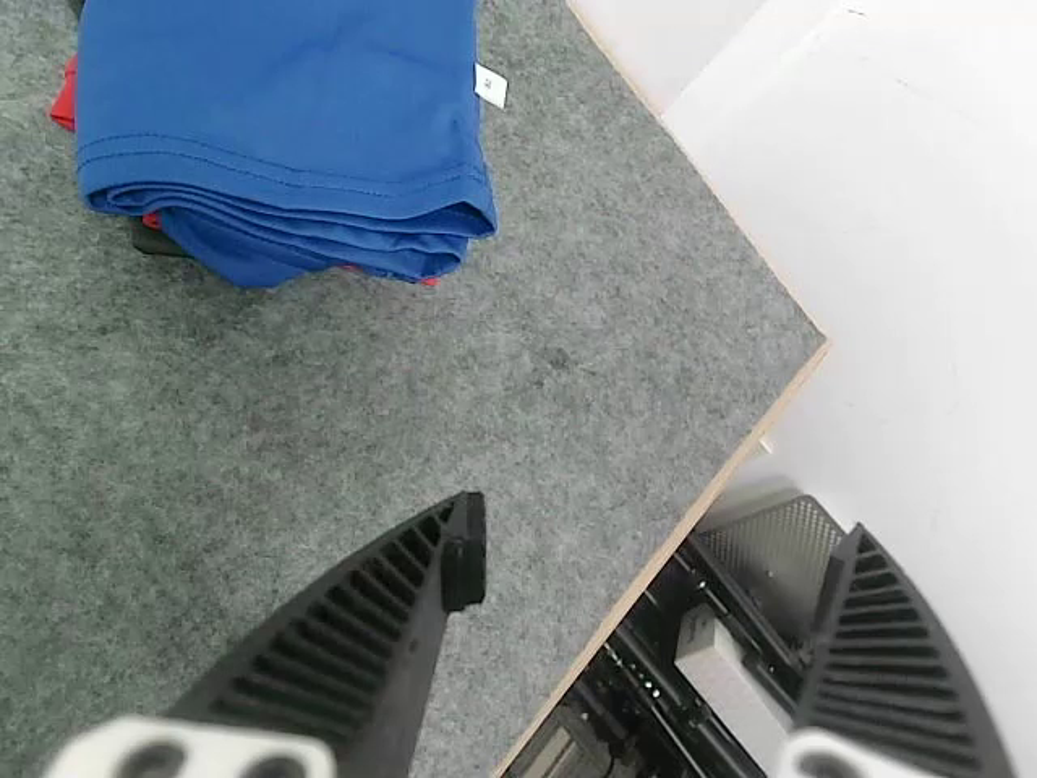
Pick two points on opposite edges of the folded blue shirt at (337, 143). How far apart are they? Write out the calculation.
Actual size ≈ 14.0 cm
Edges: (76, 143), (480, 143)
Size in pixels = 480 - 76 = 404 px
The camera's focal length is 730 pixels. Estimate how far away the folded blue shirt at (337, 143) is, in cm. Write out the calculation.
Distance = focal length · actual size / size in pixels = 730 · 14.0 / 404 = 25.3 cm
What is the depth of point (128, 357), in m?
0.266
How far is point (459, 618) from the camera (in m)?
0.292
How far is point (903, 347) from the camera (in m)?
0.692
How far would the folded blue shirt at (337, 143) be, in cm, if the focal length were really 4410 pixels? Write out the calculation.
Distance = focal length · actual size / size in pixels = 4410 · 14.0 / 404 = 152.8 cm
